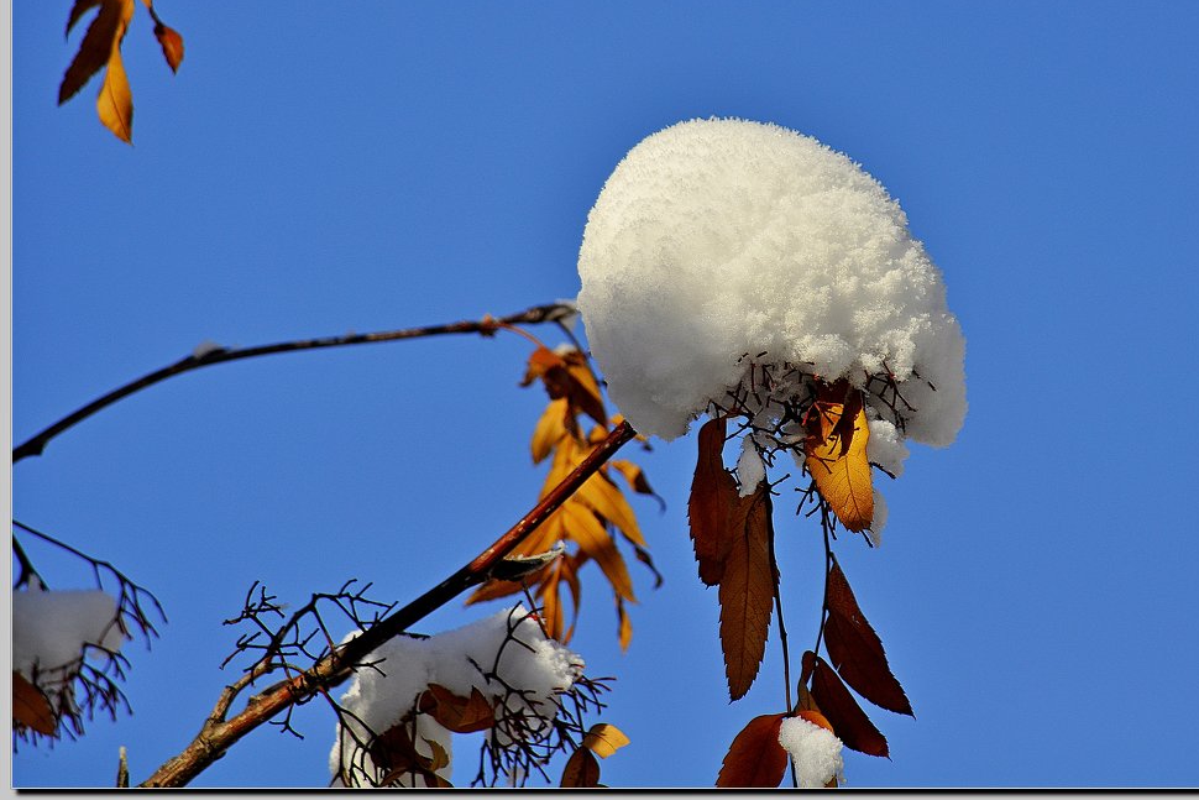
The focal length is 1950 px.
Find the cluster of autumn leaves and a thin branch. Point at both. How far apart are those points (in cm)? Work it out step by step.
Cluster of autumn leaves: at (759, 580), depth ≈ 45.0 cm
Thin branch: at (299, 344), depth ≈ 57.2 cm
Gap across the image ≈ 14.4 cm
Depth gap = 57.2 − 45.0 = 12.2 cm
Straight-line distance = √(gap across the image² + depth gap²) = √(14.4² + 12.2²) = 18.9 cm
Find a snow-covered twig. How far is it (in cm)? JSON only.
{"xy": [376, 634], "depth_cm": 47.3}
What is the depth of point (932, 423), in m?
0.462
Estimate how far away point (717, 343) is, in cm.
43.8
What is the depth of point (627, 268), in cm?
45.1
